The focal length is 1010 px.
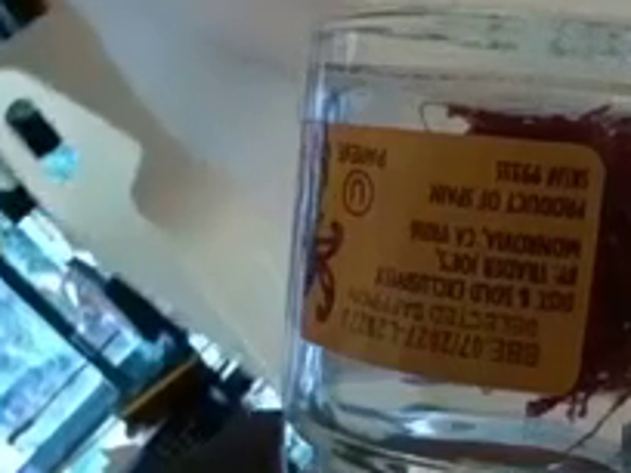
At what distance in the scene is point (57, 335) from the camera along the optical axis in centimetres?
354.5

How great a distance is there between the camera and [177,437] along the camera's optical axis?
245.1cm

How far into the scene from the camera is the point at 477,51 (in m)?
0.07

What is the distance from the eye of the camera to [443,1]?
0.28m

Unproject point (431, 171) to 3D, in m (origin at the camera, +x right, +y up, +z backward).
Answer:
(0.008, 0.005, -0.072)

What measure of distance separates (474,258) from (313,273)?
0.01m

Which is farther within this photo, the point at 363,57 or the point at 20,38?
the point at 20,38

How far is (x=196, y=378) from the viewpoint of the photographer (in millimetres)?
2462

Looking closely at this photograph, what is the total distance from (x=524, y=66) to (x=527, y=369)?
0.02 metres

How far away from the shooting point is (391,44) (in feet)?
0.24

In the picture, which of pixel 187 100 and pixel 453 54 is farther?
pixel 187 100

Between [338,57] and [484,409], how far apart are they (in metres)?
0.03

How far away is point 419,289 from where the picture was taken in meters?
0.07

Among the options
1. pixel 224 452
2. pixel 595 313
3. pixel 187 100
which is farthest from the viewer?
pixel 187 100

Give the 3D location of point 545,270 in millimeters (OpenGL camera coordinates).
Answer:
(16, -2, -70)

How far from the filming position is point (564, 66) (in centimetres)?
6.9

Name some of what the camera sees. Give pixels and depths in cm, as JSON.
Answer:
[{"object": "yellow label", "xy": [530, 360], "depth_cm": 7.1}]

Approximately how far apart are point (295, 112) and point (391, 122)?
1.102 feet
